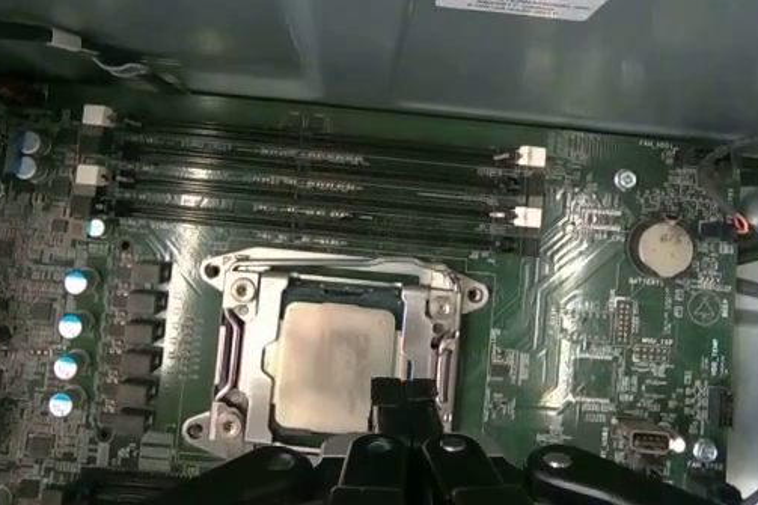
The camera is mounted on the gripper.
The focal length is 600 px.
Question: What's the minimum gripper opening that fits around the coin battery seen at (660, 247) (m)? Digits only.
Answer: 0.023

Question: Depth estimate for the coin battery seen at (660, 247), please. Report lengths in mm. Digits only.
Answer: 211

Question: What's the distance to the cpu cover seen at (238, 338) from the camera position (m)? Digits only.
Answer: 0.206

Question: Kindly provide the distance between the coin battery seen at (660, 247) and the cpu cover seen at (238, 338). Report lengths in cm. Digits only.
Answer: 15.2

